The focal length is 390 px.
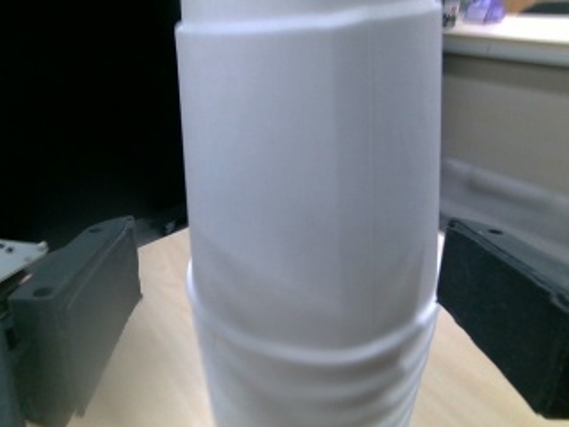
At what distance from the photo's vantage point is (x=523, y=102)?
5.456ft

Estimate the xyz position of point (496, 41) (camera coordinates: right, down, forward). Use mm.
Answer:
(877, -713, 1666)

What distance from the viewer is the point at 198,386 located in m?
0.368

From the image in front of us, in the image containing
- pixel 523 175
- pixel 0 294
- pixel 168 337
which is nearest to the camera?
pixel 0 294

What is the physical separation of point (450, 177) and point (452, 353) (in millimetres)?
1846

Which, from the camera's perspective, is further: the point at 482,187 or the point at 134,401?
the point at 482,187

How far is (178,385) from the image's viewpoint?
1.209 feet

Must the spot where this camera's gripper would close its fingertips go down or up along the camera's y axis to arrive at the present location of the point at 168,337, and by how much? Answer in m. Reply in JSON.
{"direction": "down", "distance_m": 0.130}

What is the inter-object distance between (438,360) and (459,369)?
2.0 cm

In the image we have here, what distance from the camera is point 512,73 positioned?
5.453 feet

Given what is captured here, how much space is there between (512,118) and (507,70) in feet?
0.657

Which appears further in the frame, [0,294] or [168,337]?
[168,337]

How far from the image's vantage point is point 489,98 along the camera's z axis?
176.8cm

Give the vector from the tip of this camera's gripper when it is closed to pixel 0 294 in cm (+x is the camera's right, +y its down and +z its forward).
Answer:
(-21.8, 5.6, 16.6)

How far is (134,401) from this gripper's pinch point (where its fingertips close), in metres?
0.328

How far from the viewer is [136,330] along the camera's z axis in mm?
426

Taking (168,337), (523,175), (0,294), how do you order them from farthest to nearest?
(523,175)
(168,337)
(0,294)

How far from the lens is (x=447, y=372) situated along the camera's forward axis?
385 millimetres

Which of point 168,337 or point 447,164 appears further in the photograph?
point 447,164

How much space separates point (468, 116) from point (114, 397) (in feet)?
6.343

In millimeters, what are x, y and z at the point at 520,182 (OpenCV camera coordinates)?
(1048, -140, 1808)

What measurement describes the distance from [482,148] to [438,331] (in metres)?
1.701

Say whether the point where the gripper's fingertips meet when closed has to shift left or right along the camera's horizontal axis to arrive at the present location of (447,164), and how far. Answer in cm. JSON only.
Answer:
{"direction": "right", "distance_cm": 83.8}

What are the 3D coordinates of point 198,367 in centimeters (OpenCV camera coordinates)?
(-8.8, 15.6, 38.5)

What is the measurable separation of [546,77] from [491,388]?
5.276 feet

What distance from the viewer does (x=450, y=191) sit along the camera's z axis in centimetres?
211.2

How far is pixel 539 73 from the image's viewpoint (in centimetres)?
158.6
